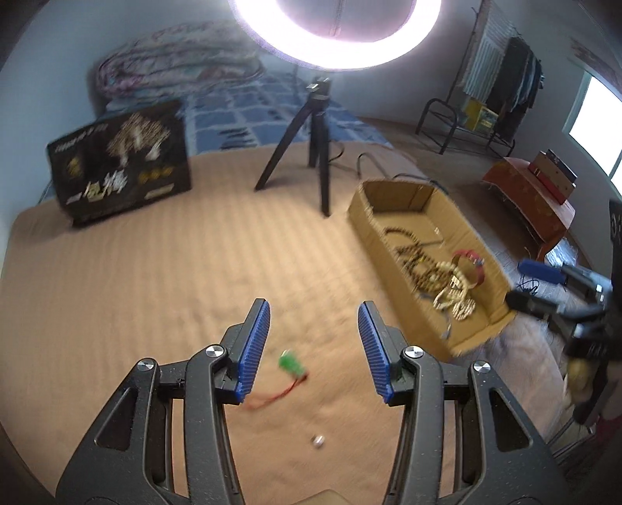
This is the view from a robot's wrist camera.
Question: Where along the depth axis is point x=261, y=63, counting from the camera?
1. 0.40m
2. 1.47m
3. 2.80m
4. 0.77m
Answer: 4

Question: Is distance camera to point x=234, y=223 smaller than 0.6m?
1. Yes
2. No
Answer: 1

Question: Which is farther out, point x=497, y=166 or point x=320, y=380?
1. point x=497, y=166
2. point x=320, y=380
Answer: 1

